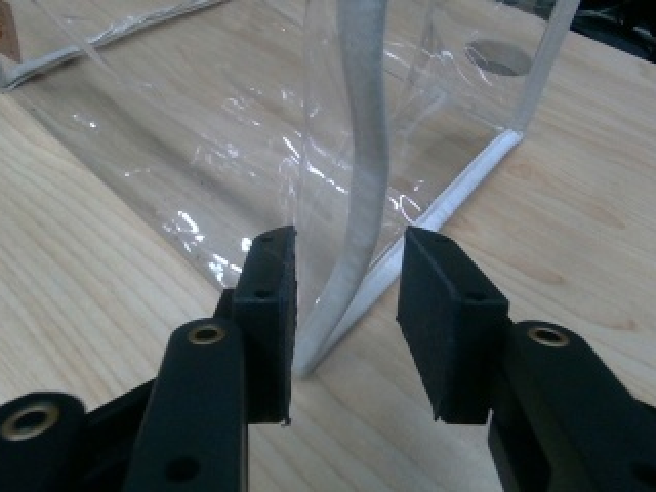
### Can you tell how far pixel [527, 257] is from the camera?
Around 8.6 inches.

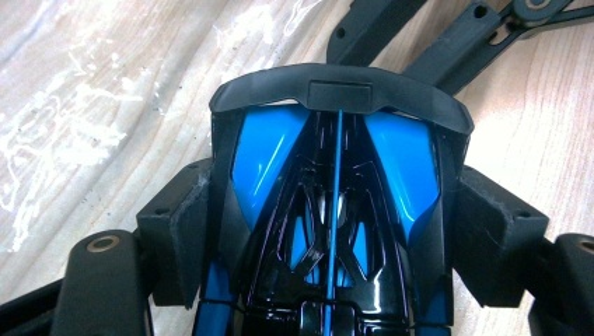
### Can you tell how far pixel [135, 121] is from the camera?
Around 4.7 inches.

